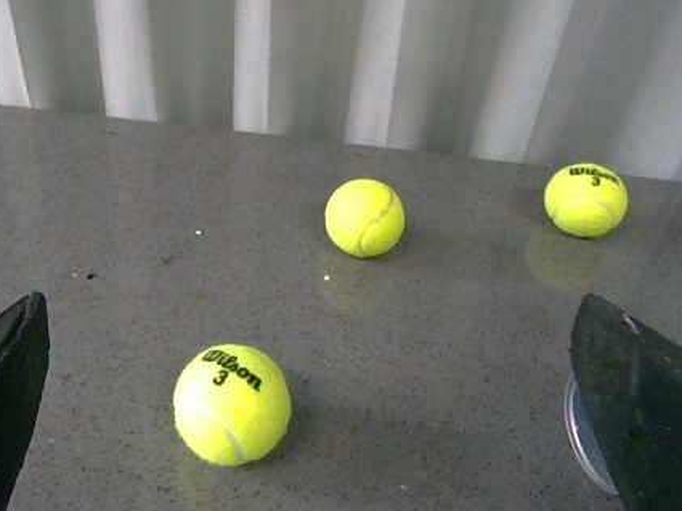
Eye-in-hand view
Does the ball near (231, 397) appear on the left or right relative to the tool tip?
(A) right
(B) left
(B) left
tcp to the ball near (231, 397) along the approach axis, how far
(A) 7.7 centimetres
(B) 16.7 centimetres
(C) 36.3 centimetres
(B) 16.7 centimetres
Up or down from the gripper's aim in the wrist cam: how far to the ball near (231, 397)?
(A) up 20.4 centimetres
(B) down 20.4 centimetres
(B) down 20.4 centimetres
